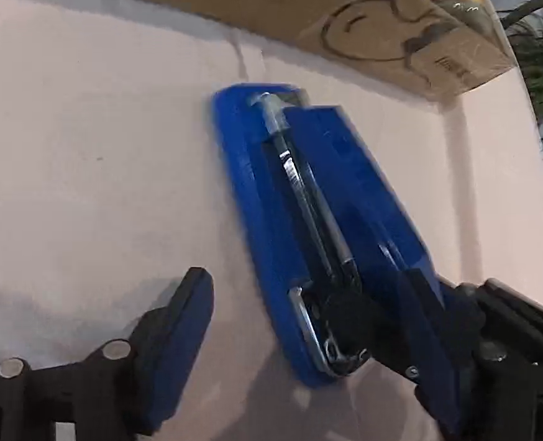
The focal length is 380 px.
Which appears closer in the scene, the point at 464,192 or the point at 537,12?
the point at 464,192

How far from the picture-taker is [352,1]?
143mm

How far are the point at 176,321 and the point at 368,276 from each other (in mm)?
62

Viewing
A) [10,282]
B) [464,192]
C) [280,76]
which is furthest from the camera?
[464,192]

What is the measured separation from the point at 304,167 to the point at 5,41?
0.377 ft

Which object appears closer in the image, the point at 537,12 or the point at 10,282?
the point at 10,282

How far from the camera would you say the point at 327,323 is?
0.134 meters

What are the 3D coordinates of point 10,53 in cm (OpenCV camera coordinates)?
(-8.7, -5.1, 9.6)

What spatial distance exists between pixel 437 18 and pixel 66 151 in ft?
0.572

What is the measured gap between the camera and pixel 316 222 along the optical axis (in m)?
0.132

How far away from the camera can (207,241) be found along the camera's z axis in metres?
0.133

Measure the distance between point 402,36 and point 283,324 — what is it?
151 millimetres

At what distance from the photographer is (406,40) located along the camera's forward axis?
0.579 ft

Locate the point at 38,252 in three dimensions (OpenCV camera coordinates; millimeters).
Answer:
(-67, 11, 96)

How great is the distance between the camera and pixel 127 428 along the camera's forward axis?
2.33 inches

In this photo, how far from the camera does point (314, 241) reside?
0.436ft

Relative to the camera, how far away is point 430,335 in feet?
0.265
